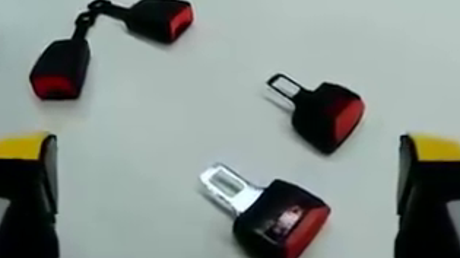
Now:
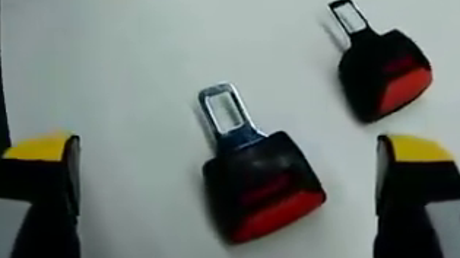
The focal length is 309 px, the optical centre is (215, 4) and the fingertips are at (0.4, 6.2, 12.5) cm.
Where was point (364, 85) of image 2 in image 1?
[316, 128]
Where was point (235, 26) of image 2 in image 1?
[199, 120]
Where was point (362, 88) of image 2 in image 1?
[316, 131]
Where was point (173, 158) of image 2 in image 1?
[195, 231]
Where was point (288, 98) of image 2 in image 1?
[264, 158]
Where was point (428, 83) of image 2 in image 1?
[363, 110]
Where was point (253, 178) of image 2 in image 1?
[275, 219]
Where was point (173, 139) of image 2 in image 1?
[189, 217]
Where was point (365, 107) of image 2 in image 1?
[324, 142]
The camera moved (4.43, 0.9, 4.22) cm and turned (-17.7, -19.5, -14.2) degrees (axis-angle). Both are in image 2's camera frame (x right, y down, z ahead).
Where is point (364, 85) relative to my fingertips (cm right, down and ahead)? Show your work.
Same point in image 1: (316, 128)
Lens distortion: too large to triangulate
Estimated depth ≈ 15.3 cm
Right of the camera ≈ 8.2 cm
Down from the camera ≈ 4.5 cm
Offset = (right, down, depth) − fingertips = (8.2, 4.5, 15.3) − (0.4, 6.2, 12.5) = (7.8, -1.7, 2.8) cm
If I closed now, would that point be between the fingertips? no
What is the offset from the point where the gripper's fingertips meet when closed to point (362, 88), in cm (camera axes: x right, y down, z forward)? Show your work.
Same point in image 1: (316, 131)
Lens distortion: too large to triangulate
Estimated depth ≈ 15.4 cm
Right of the camera ≈ 8.2 cm
Down from the camera ≈ 4.7 cm
Offset = (right, down, depth) − fingertips = (8.2, 4.7, 15.4) − (0.4, 6.2, 12.5) = (7.8, -1.5, 2.9) cm
If I closed now, would that point be between the fingertips? no
